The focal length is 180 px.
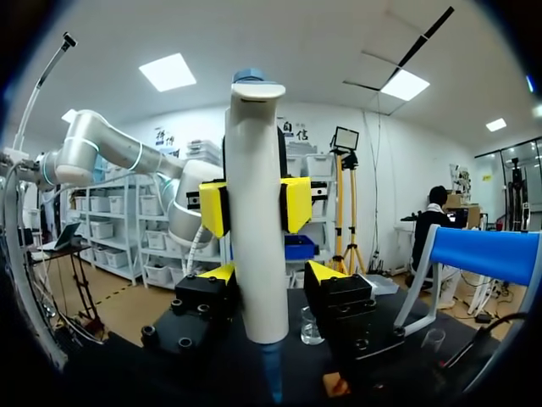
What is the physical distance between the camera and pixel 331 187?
209.2cm

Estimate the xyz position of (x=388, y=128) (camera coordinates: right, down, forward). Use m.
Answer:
(1.950, -1.190, 2.444)

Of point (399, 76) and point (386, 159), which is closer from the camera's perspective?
point (399, 76)

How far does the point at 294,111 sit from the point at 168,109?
2.042 metres

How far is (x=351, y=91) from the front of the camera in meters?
2.033

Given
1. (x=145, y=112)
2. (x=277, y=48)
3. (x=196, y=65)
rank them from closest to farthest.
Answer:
(x=277, y=48)
(x=196, y=65)
(x=145, y=112)

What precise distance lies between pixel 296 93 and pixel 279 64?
643mm

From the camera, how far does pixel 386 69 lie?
1.405 m

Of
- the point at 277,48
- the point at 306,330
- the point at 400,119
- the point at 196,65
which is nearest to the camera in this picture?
the point at 306,330

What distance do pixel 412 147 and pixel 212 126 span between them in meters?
3.400

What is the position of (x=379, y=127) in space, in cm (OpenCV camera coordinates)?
(172.4, -115.1, 239.7)

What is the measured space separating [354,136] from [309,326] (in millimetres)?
1755

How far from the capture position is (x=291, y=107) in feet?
7.868

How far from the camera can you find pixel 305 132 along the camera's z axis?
2.378 meters

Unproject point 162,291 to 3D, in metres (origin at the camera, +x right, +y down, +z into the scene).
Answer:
(-1.410, 1.170, 1.692)

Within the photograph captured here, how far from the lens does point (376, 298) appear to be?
458 mm

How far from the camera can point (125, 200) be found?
167.3 centimetres

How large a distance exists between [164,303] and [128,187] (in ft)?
4.921

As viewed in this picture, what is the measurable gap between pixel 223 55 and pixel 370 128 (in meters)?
2.350

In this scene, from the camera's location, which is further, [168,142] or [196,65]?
[168,142]

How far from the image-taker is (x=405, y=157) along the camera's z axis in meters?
2.421

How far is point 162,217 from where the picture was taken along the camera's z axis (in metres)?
1.728
